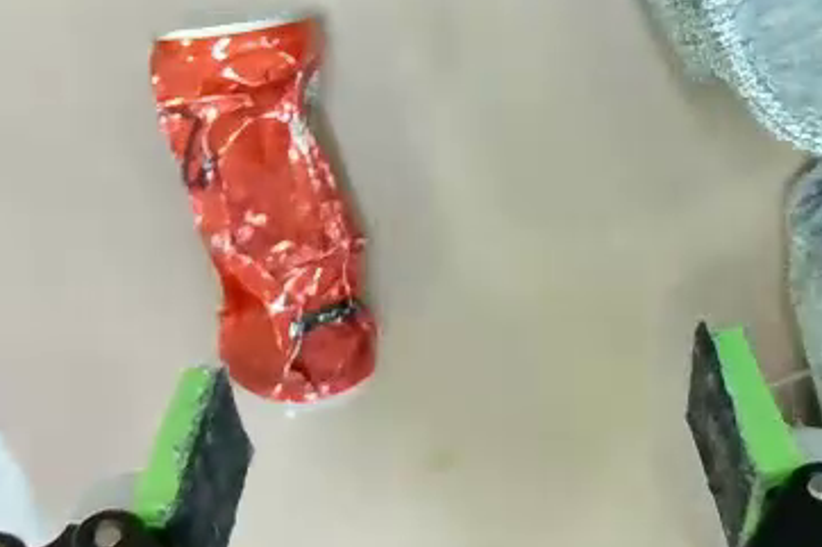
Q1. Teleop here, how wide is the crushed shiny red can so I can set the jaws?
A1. 4.8cm.

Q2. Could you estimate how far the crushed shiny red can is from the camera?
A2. 23.9cm.

